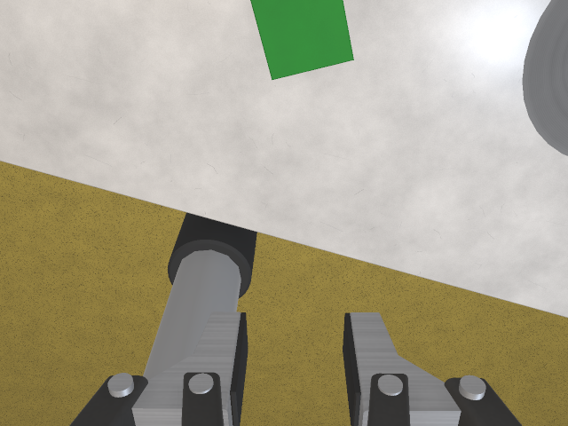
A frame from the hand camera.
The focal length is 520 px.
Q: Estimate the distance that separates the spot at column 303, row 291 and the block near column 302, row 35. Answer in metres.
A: approximately 1.23 m
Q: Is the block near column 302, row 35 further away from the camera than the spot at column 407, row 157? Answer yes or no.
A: no
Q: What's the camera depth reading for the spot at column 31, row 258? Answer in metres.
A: approximately 1.51 m
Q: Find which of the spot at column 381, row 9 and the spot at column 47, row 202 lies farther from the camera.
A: the spot at column 47, row 202
